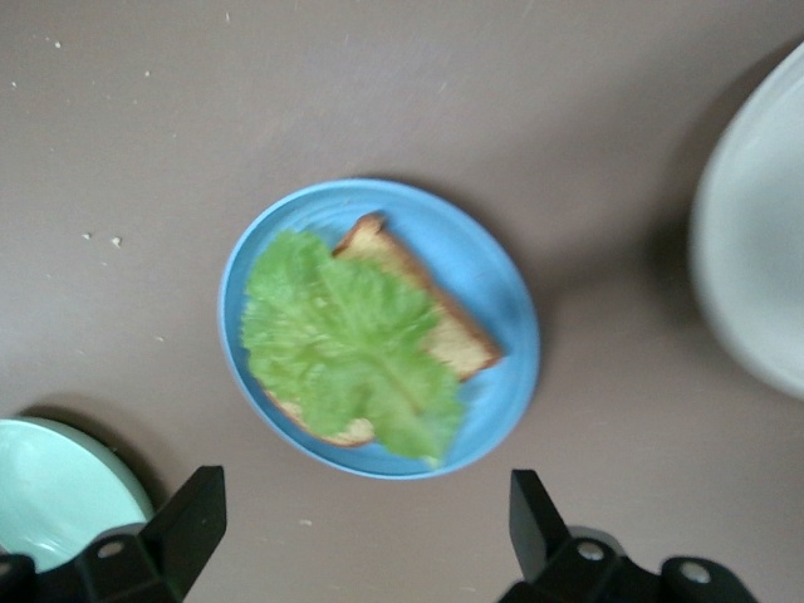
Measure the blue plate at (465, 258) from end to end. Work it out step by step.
Actual span ≈ 19.0 cm
Edge pixels: (231, 255), (528, 403)
Span in the image = √((528 - 231)² + (403 - 255)²) = 332 px
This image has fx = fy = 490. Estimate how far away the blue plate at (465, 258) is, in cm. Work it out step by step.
Distance from the camera = focal length · actual span / span in the image = 490 · 19.0 / 332 = 28.0 cm
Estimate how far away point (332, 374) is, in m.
0.27
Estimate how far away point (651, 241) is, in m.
0.24
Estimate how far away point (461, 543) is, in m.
0.35
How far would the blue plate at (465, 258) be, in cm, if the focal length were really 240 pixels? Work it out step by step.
Distance from the camera = focal length · actual span / span in the image = 240 · 19.0 / 332 = 13.7 cm
